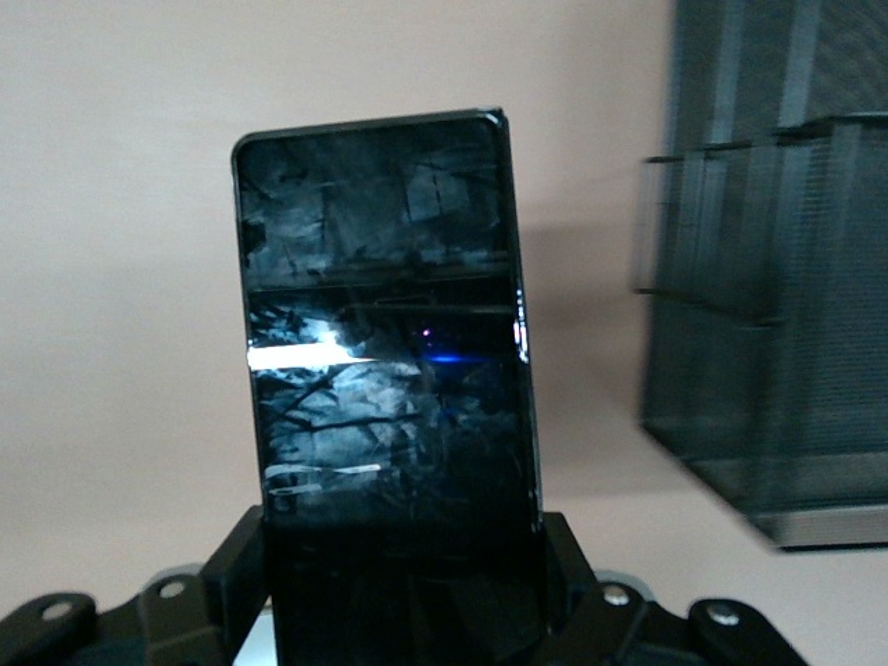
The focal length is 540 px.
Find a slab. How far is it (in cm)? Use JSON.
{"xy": [382, 348], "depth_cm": 14.1}
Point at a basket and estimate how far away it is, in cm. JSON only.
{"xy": [777, 278], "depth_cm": 25.1}
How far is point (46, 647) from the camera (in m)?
0.094
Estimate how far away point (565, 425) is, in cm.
39.4
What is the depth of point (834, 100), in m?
0.365
